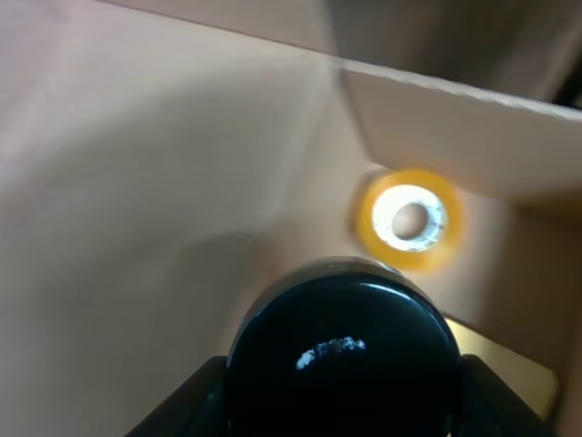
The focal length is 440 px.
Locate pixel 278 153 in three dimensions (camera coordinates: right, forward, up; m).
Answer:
(-0.004, 0.165, 0.024)

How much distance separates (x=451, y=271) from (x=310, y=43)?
13.8cm

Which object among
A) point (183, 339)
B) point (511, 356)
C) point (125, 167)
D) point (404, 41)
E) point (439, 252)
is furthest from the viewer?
point (404, 41)

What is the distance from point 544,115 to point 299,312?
11.9cm

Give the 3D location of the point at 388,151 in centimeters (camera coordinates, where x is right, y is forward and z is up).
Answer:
(5.4, 23.5, 3.6)

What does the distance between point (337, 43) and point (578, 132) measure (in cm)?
18.5

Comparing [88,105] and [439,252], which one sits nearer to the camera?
[88,105]

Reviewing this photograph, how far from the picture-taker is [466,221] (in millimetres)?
235

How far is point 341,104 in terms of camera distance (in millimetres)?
193

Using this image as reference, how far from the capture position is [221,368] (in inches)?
3.54

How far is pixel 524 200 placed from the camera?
21.8 centimetres

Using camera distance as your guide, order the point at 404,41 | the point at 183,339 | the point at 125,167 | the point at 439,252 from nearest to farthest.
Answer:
the point at 183,339 < the point at 125,167 < the point at 439,252 < the point at 404,41

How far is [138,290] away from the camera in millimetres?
165

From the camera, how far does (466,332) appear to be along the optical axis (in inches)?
8.36

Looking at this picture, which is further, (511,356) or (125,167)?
(511,356)

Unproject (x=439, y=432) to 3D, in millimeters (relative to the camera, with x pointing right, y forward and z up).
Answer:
(29, 82, -42)

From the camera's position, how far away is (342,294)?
0.083 metres

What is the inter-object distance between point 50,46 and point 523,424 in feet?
0.735

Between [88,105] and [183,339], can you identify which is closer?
[183,339]

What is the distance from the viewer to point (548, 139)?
15.7 centimetres

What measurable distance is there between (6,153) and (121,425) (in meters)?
0.122

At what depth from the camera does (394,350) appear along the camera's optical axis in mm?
82

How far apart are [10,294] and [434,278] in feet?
0.633
